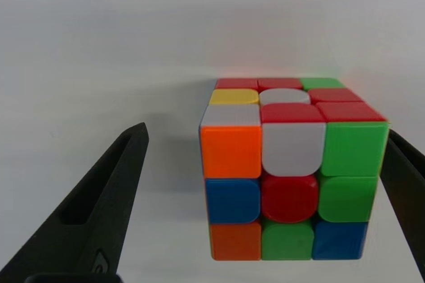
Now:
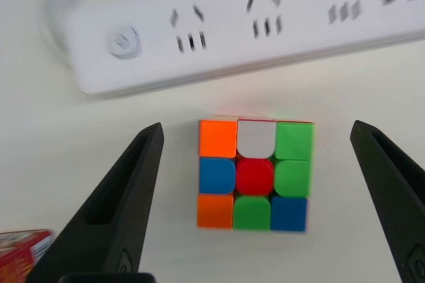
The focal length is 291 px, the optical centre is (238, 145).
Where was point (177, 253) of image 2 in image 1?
out of view
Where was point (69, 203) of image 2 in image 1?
out of view
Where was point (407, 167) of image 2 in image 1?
on the gripper
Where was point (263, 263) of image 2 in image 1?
out of view
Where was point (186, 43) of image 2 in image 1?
out of view
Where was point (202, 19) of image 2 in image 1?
out of view
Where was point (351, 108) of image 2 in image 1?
out of view
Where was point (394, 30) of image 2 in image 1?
out of view
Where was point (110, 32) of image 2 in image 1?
out of view
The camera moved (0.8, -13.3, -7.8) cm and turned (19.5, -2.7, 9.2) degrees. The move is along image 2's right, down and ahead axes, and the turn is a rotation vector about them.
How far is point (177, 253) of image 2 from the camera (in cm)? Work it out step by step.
In image 1: out of view, so can't triangulate
Estimated depth: about 21.1 cm
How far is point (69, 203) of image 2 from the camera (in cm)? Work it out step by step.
In image 1: out of view, so can't triangulate
Estimated depth: about 20.9 cm
